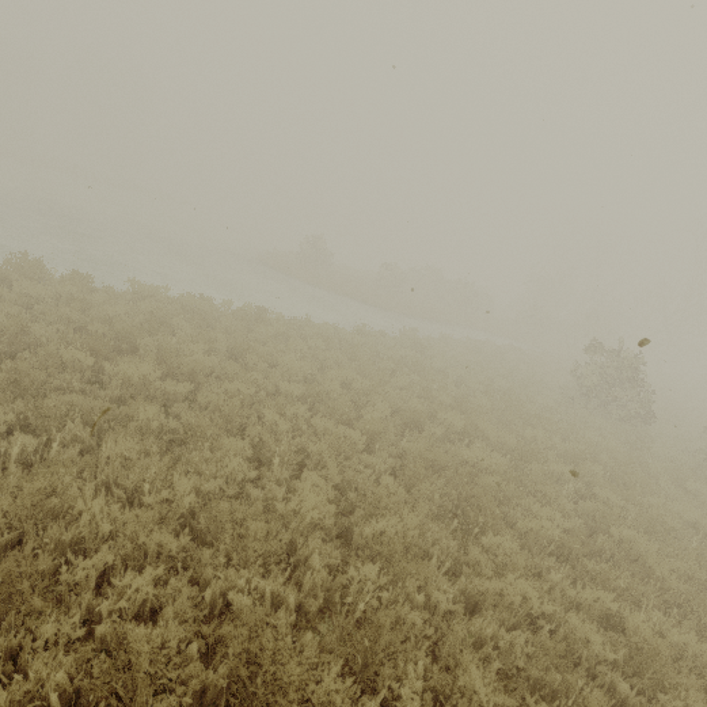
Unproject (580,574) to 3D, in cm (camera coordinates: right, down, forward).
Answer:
(309, 301, 610)

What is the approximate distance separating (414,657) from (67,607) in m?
3.23

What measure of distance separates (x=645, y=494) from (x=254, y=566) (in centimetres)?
928

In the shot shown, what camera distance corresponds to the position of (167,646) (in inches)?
144

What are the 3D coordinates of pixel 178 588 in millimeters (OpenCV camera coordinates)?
(-1680, 2243, 4217)

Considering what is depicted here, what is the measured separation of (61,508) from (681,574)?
8.89m

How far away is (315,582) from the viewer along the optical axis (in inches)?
183

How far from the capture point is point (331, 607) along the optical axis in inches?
188

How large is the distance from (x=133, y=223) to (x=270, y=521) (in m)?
29.6

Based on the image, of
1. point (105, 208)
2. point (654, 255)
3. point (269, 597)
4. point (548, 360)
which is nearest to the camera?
point (269, 597)

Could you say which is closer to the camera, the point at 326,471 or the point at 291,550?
the point at 291,550

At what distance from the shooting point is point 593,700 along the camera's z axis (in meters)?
4.08

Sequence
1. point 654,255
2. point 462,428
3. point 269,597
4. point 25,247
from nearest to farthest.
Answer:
point 269,597
point 462,428
point 25,247
point 654,255

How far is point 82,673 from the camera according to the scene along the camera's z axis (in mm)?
3269

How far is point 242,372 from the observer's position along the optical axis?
853 centimetres

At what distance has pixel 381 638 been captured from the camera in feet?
13.4

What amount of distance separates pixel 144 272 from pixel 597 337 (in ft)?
105

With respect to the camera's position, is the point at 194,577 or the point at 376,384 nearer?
the point at 194,577

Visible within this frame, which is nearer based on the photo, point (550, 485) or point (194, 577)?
point (194, 577)

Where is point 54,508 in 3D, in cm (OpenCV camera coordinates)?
(-306, 158, 446)

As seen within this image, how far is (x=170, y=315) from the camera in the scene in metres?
11.3
